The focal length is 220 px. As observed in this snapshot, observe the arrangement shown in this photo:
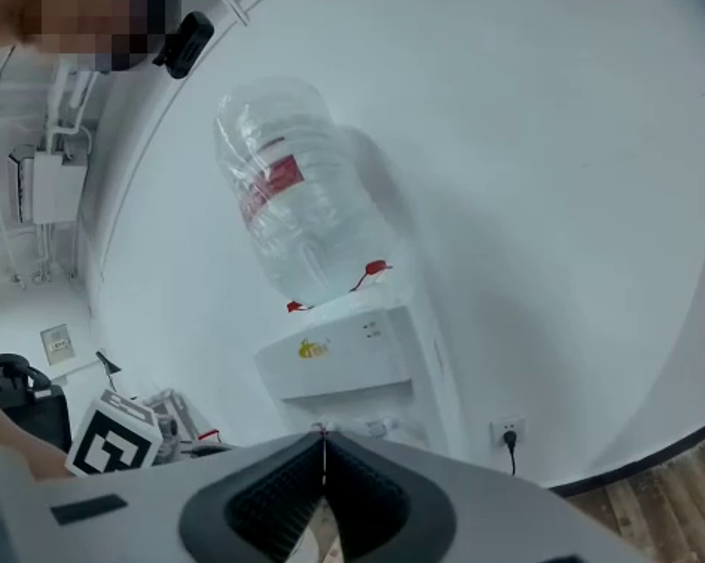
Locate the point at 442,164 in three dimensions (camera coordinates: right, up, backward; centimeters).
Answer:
(18.6, 24.4, -43.7)

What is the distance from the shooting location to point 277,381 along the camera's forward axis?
0.33 metres

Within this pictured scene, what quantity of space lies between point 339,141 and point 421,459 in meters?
0.47

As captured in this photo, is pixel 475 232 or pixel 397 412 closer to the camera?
pixel 397 412

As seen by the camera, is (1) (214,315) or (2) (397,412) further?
(1) (214,315)

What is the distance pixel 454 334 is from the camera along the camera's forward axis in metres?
0.47

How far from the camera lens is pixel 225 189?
2.180 feet

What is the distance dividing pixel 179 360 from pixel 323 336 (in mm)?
1136

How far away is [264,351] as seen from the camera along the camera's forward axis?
0.33 m

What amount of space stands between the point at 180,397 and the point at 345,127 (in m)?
1.56

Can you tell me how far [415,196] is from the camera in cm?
46.5

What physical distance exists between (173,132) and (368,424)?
1300mm

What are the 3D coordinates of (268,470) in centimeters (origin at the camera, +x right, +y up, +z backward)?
(-2.8, -6.4, -5.7)

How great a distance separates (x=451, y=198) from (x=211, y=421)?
1397 mm

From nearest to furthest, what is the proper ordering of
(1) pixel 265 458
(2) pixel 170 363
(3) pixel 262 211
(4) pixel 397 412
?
1. (1) pixel 265 458
2. (4) pixel 397 412
3. (3) pixel 262 211
4. (2) pixel 170 363

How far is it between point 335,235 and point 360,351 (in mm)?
181

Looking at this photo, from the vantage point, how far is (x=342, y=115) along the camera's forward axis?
0.50m

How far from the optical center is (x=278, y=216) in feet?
1.12

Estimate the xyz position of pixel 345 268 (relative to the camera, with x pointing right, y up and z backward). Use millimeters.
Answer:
(-11, 22, -366)

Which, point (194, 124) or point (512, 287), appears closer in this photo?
point (512, 287)

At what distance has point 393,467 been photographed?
0.207 ft

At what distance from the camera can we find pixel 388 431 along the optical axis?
309mm

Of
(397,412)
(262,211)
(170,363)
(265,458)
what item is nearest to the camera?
(265,458)
